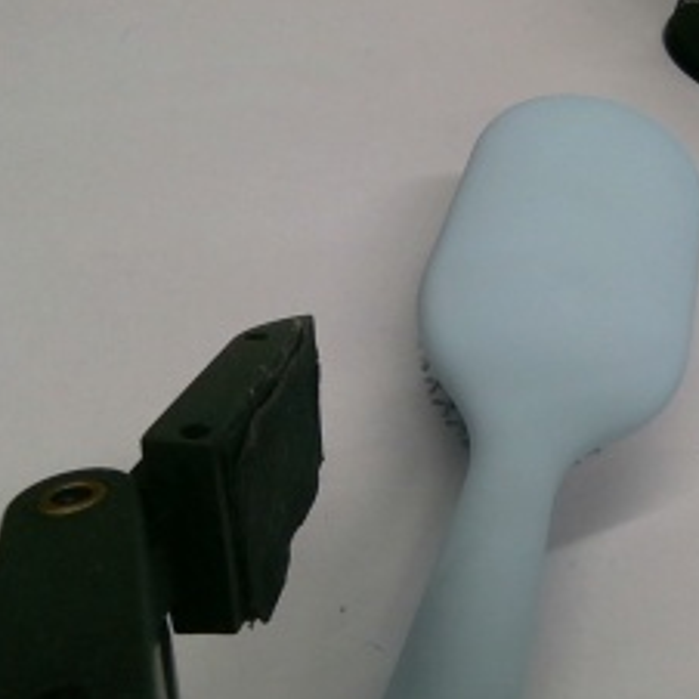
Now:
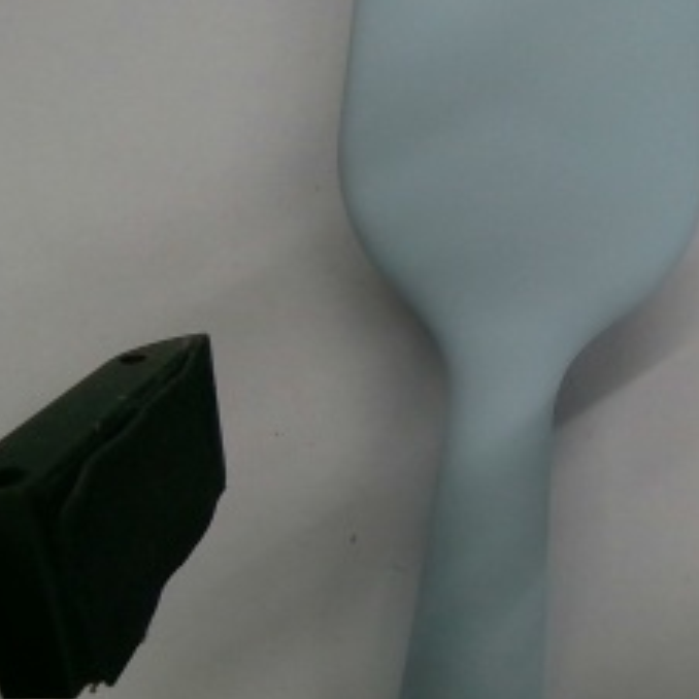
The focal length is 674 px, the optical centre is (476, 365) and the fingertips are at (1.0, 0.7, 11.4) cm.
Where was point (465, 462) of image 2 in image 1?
[482, 489]
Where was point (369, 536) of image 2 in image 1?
[358, 609]
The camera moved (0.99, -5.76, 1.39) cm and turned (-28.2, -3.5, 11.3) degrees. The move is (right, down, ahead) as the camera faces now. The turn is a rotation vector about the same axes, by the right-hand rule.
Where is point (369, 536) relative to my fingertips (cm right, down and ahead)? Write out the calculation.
Match in image 1: (358, 609)
Lens distortion: small
With the camera's turn undone = (358, 609) rotated by (28.2, 3.5, -11.3) degrees = (421, 281)
Parallax in y = 281 - 536 = -255 px
Pixels from centre = 281 - 365 = -84 px
Depth = (focal length * move down - pixels from centre * move ahead) / parallax = (674 * (-5.76) - (-84) * 1.39) / (-255) = (-3882.24 - (-116.76)) / (-255) = -3765.48 / (-255) = 14.8 cm
Right of the camera = (x - centre x) * depth / focal length = (369 - 476) * 14.8 / 674 = -2.3 cm
Down from the camera = (y - centre y) * depth / focal length = (536 - 365) * 14.8 / 674 = 3.8 cm
Offset = (right, down, depth) - fingertips = (-2.3, 3.8, 14.8) - (1.0, 0.7, 11.4) = (-3.3, 3.1, 3.4) cm
Would closing now pinch that exact spot? no
